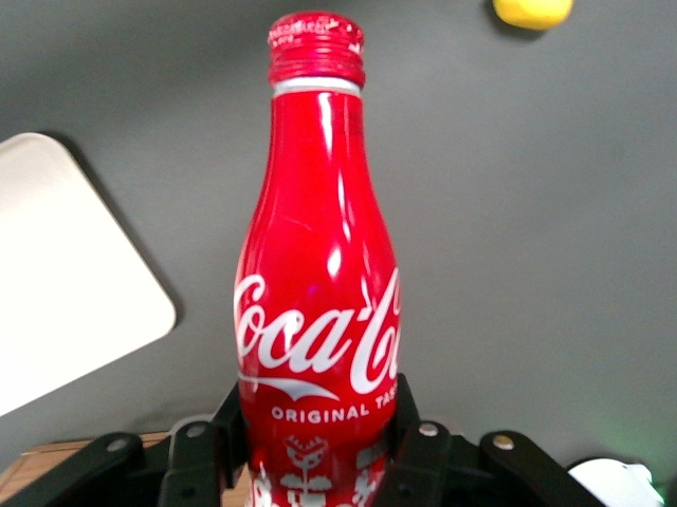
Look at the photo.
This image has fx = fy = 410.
<question>How far apart are the spot at pixel <297, 51> and the spot at pixel <200, 166> in real space, point to point? Tell me briefly.</question>
<answer>About 38.5 centimetres.</answer>
<question>What's nearer the camera in this picture, the spot at pixel <58, 81> or the spot at pixel <279, 258>? Tell me briefly.</question>
<answer>The spot at pixel <279, 258> is in front.</answer>
<question>What's the distance from my viewpoint to the spot at pixel <297, 51>? Tell me briefly.</question>
<answer>Close to 10.5 centimetres.</answer>
<question>What's the camera depth reading for the spot at pixel <200, 166>? Tell me briefly.</question>
<answer>45.7 centimetres, roughly.</answer>
<question>depth of the spot at pixel <32, 185>
Tell me briefly.</question>
<answer>Roughly 44.6 centimetres from the viewpoint.</answer>
<question>Camera distance of the spot at pixel <365, 353>? Tell me briefly.</question>
<answer>Close to 10.6 centimetres.</answer>
<question>Give me the range from the camera to the spot at pixel <347, 146>. Tell me briefly.</question>
<answer>10.9 centimetres, roughly.</answer>
